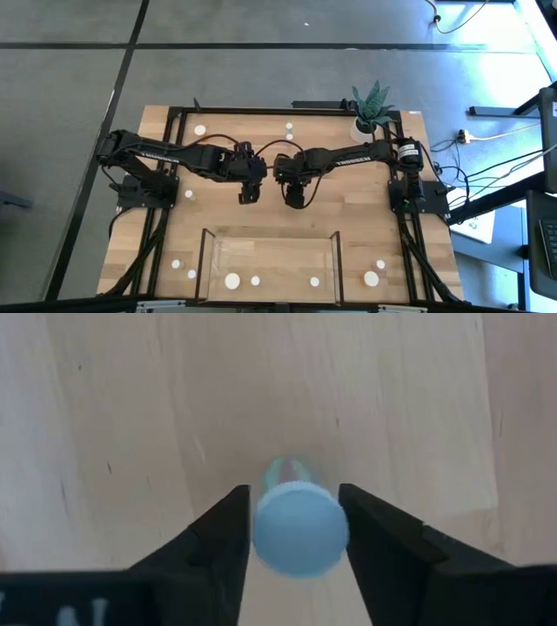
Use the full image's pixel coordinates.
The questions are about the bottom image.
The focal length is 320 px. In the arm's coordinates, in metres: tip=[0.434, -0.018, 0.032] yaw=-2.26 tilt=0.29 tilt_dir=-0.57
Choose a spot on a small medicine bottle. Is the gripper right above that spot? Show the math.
Small medicine bottle: pixel (298, 528)
Going straight down, the gripper lands at: (300, 500)
Gap right in the image ≈ -0.002 m
Gap up in the image ≈ -0.001 m
Image right, in the arm's axes = (cos(yaw), sin(yaw)) = (cos(-2.26), sin(-2.26)) = (-0.636, -0.772)
Image up, in the arm's axes = (-sin(yaw), cos(yaw)) = (0.772, -0.636)
Move = gap right · image right + gap up · image up = -0.002 · (-0.636, -0.772) + (-0.001) · (0.772, -0.636) = (0.001, 0.002) m
Goal = tip + move = (0.434, -0.018) + (0.001, 0.002) = (0.435, -0.016) m
Distance to move = √(0.001² + 0.002²) = 0.002 m
Lined up (within 0.02 m)? 0.002 < 0.02, so yes
